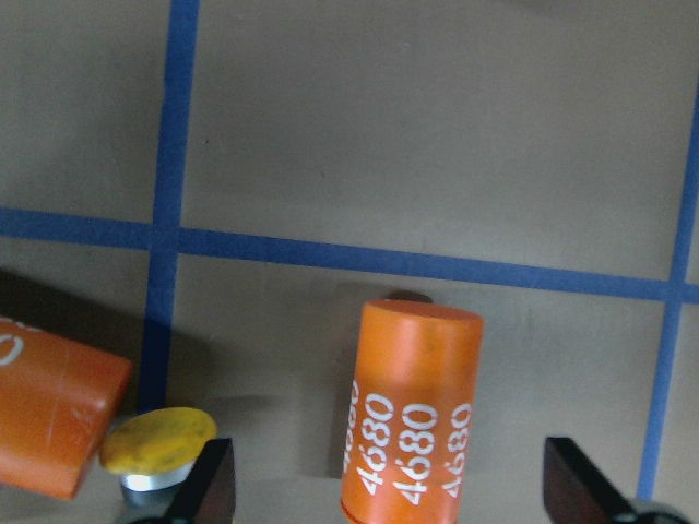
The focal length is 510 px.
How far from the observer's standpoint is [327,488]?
0.711 ft

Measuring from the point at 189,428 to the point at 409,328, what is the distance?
8.5 cm

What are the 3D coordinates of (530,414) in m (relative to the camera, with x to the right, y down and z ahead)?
(0.083, 0.072, 0.237)

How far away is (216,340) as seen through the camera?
20.0cm

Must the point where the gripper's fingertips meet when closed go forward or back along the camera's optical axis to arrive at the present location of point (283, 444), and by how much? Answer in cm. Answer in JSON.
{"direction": "forward", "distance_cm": 5.0}

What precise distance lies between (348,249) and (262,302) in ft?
0.135

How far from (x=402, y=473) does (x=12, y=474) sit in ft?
0.396

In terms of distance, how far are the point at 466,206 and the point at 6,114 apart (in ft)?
0.588

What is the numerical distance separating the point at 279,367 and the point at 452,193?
10.4 centimetres

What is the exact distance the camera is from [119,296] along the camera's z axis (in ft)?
0.623

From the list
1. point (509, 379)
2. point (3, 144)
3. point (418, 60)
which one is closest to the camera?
point (3, 144)

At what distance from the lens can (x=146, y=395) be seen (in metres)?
0.196

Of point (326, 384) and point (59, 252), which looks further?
point (326, 384)

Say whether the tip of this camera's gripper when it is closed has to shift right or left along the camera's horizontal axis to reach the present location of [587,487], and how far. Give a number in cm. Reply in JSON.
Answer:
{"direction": "right", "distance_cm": 4.3}

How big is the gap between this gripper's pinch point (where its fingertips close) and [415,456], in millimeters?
19

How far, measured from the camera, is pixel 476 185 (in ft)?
0.724

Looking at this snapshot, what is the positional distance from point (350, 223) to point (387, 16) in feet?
0.278

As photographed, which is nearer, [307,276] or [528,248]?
[307,276]

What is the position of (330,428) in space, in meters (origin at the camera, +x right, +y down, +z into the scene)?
(-0.010, 0.071, 0.215)

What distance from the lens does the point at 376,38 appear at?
20.4cm

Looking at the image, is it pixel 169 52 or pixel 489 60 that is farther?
pixel 489 60

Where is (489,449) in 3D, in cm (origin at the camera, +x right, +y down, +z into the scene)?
(6.3, 8.7, 23.3)

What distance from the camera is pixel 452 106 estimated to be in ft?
0.705

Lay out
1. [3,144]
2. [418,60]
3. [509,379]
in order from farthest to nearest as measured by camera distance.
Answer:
[509,379]
[418,60]
[3,144]

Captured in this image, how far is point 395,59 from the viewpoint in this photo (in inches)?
8.15

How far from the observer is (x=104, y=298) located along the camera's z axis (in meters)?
0.189

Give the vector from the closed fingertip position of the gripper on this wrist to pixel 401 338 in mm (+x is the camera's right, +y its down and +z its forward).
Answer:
(4, -32, 13)
